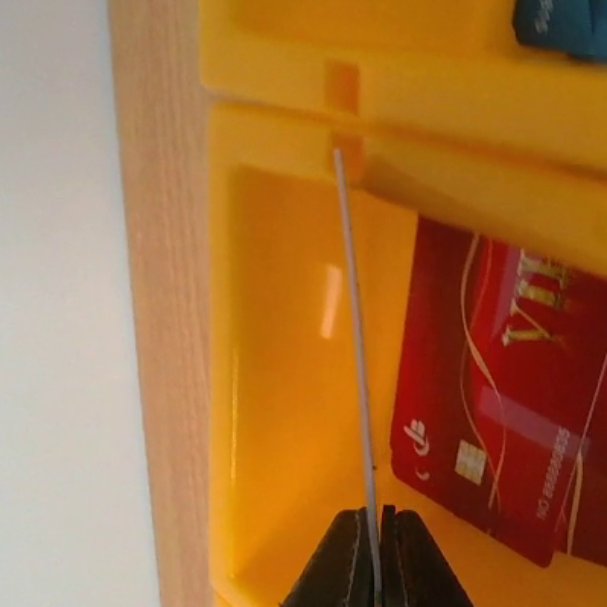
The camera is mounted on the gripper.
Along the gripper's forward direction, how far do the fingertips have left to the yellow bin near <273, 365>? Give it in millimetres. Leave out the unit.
41
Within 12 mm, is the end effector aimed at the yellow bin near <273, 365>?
no
